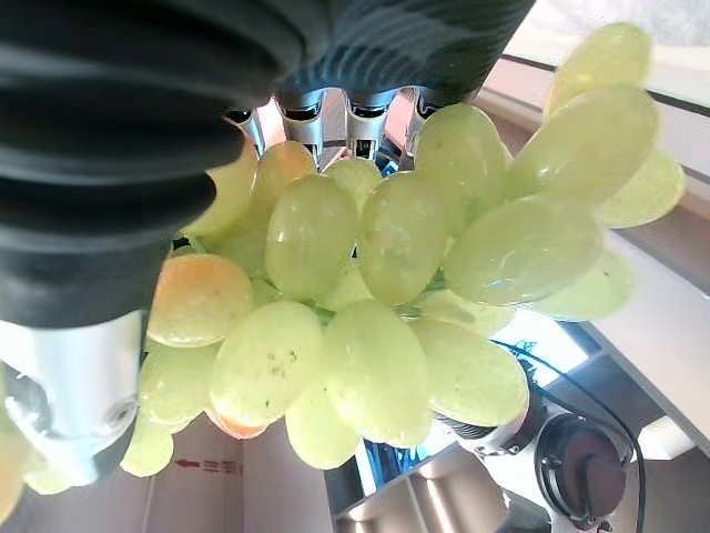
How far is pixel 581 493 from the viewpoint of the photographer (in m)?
0.227

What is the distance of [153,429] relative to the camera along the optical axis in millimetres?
75

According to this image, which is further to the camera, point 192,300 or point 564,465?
point 564,465

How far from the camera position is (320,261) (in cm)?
7.1

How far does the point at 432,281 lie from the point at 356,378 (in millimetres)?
25

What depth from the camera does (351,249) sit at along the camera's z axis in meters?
0.075

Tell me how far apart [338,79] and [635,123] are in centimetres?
5.1

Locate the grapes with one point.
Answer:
(366, 289)

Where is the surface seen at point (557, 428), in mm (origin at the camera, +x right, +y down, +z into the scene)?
(151, 100, 244)

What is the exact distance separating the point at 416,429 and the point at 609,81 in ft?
0.265

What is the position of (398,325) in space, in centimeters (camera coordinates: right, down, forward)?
(1.2, 0.8, 6.9)

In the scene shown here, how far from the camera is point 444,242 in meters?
0.070

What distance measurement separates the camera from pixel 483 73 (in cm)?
7.0

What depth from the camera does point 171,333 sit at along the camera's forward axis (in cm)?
6.7

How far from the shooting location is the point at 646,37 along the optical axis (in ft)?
0.301

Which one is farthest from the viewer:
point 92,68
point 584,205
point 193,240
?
point 193,240

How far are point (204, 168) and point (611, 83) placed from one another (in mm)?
78

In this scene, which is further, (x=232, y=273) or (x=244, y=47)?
(x=232, y=273)
